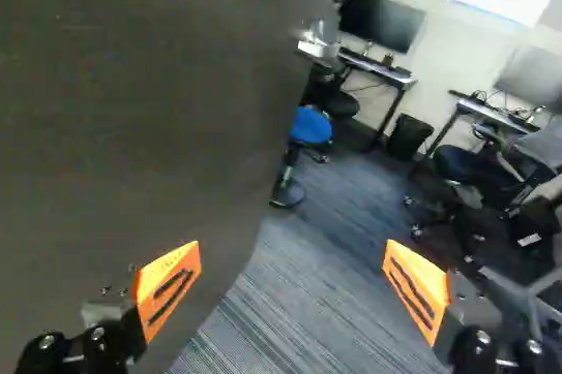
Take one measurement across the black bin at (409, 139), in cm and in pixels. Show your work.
Real span ≈ 29.8 cm
Edge pixels: (392, 132), (420, 144)
Span in pixels = √((420 - 392)² + (144 - 132)²) = 30 px
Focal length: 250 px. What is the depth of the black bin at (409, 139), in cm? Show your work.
Depth = focal length × real span / span in pixels = 250 × 29.8 / 30 = 248.3 cm
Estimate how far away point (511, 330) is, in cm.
130.0
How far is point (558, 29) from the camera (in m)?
1.84
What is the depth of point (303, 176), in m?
1.93
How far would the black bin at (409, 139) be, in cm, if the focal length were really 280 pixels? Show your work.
Depth = focal length × real span / span in pixels = 280 × 29.8 / 30 = 278.1 cm
